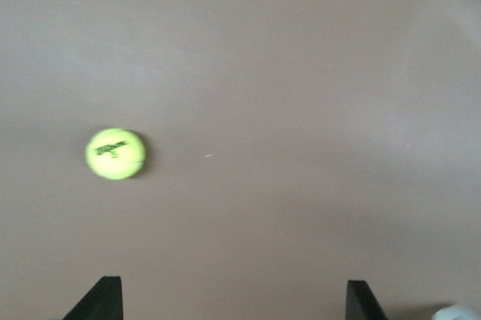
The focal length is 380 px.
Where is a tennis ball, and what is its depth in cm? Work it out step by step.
Position in the image: (116, 153)
Opposite edges: (85, 154), (146, 154)
Span in pixels = 146 − 85 = 61 px
Actual span ≈ 7.7 cm
Distance = focal length × actual span / span in pixels = 380 × 7.7 / 61 = 48.0 cm
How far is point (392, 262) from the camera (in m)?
0.59
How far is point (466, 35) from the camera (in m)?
0.55
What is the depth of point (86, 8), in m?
0.52
